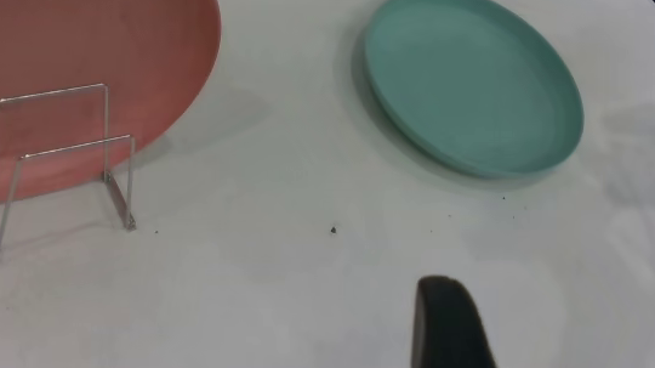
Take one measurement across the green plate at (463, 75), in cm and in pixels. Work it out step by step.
True size ~ 19.9 cm
Opposite edges: (389, 0), (553, 165)
Size in pixels = sqrt((553 - 389)**2 + (165 - 0)**2) = 233 px
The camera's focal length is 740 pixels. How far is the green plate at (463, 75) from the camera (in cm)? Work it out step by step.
Distance = focal length * true size / size in pixels = 740 * 19.9 / 233 = 63.2 cm
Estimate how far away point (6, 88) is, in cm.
40.4
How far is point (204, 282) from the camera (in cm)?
46.0
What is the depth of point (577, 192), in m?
0.608
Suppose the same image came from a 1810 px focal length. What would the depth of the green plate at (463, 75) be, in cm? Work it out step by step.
Distance = focal length * true size / size in pixels = 1810 * 19.9 / 233 = 154.6 cm
